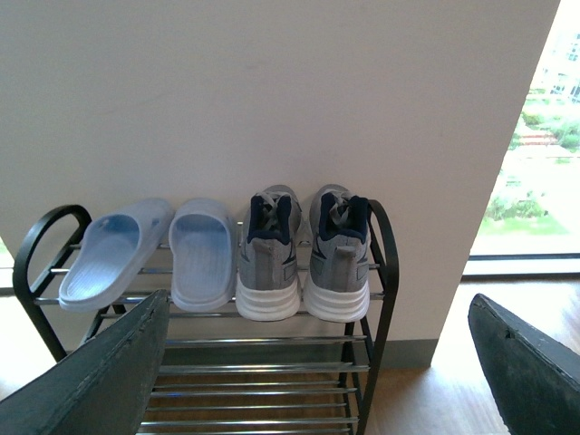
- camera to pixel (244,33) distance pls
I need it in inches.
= 19.2
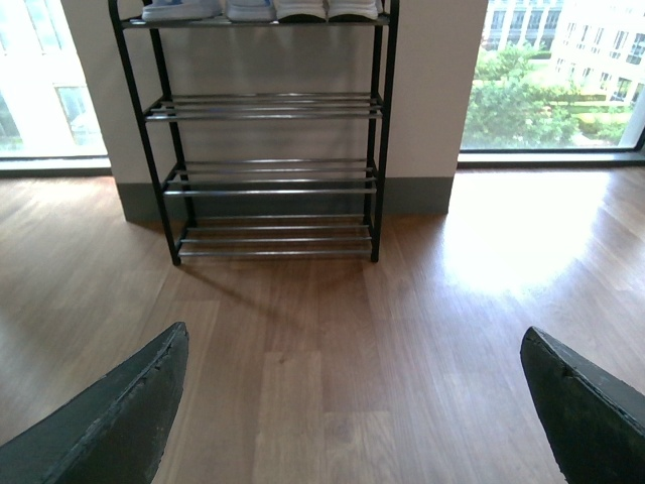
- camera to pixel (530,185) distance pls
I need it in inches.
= 52.8
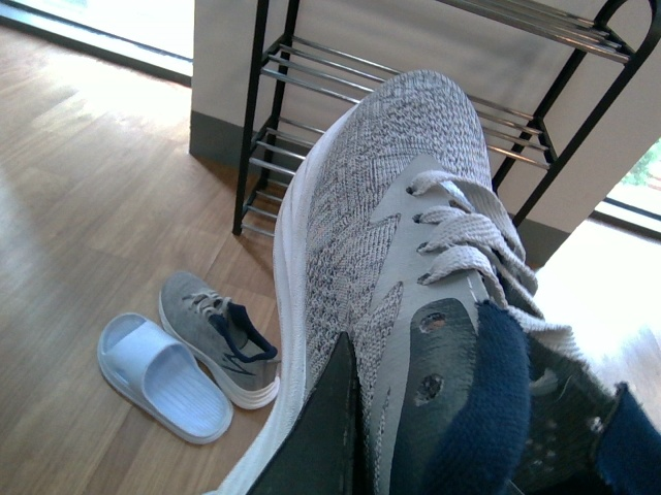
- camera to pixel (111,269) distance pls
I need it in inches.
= 28.9
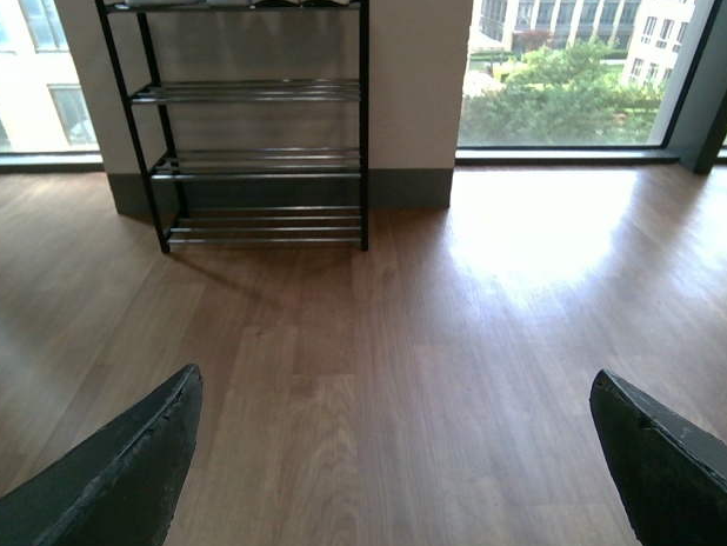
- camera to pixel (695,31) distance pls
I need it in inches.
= 55.3
